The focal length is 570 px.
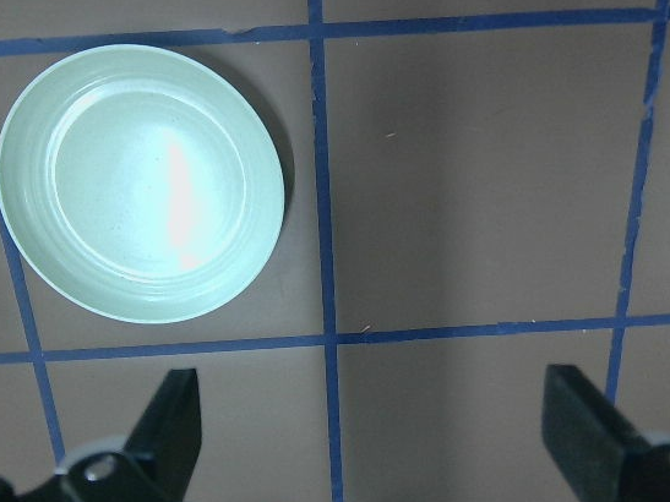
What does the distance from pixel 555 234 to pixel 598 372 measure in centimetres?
13.6

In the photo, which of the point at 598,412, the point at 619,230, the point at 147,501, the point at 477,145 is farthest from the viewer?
the point at 619,230

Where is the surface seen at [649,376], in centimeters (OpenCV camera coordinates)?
(27.1, 10.8, 49.8)

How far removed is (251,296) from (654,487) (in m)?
0.38

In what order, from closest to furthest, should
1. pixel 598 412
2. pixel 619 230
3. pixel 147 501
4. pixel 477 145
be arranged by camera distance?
pixel 147 501, pixel 598 412, pixel 477 145, pixel 619 230

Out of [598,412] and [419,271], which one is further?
[419,271]

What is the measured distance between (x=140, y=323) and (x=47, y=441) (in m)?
0.14

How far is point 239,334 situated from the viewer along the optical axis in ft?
1.54

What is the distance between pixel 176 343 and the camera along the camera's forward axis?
0.47m

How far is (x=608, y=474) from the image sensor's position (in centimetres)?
11.3

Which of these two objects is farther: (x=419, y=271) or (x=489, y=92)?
(x=419, y=271)

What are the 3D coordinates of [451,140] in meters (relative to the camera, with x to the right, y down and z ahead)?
(0.086, -0.082, 0.421)

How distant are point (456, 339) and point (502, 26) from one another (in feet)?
0.80

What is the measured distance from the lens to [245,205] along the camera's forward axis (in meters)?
0.42

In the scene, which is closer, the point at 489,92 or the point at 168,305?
the point at 489,92

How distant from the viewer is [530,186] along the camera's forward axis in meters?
0.43

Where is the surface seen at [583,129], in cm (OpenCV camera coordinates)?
(18.3, -9.0, 42.2)

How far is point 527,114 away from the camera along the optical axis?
41.7 centimetres

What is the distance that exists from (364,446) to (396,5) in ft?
1.19

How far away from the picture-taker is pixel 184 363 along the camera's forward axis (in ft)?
1.56

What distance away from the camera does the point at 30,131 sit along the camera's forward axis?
38.9 centimetres

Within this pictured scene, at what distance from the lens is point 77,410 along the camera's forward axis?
0.49 m

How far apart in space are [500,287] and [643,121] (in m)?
0.16
